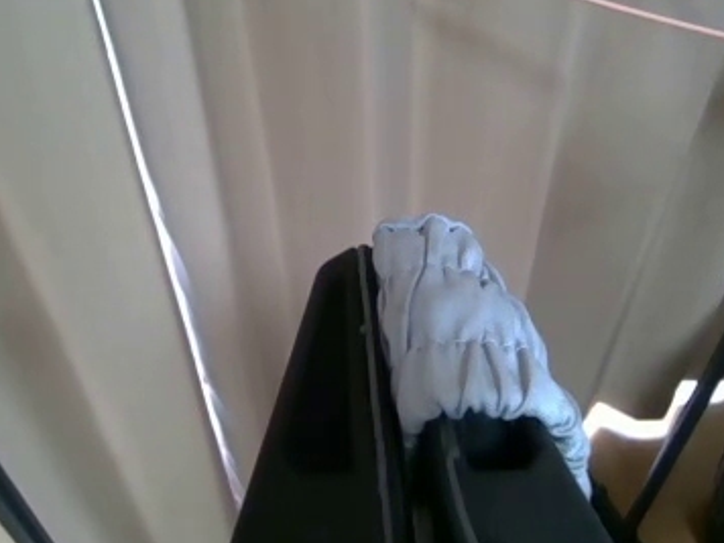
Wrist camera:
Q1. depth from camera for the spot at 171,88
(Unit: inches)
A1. 18.1 inches.

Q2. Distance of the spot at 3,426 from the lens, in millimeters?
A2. 645 millimeters.

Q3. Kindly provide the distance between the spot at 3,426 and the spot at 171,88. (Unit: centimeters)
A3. 40.9 centimeters.

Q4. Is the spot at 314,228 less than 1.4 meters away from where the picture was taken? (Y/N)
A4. Y.

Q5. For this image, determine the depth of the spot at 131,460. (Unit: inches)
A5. 31.5 inches.

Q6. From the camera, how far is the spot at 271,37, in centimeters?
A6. 53.5 centimeters.

